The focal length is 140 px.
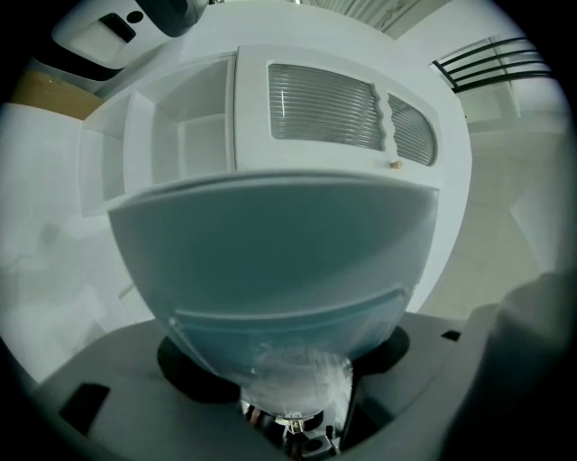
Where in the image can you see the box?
(280,262)

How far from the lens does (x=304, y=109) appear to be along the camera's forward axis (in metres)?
0.20

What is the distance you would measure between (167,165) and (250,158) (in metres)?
0.41

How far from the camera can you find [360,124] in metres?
0.23

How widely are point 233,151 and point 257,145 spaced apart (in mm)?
44

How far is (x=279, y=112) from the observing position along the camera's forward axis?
19.8 centimetres

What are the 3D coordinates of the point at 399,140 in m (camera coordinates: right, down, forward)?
(0.284, -0.234, 0.248)

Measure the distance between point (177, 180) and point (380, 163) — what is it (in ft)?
1.98

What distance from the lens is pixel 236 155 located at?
0.663 ft

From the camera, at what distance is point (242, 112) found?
7.17 inches

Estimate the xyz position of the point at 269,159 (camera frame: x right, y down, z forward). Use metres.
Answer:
(-0.031, -0.122, 0.213)

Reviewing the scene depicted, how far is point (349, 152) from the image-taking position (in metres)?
0.23

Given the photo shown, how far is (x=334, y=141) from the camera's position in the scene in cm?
22.6

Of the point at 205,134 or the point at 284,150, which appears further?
the point at 205,134

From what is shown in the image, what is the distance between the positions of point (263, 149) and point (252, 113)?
7.1 cm

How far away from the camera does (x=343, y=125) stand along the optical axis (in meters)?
0.22

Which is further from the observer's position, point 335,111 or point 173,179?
point 173,179

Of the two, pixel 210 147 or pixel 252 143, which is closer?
pixel 252 143
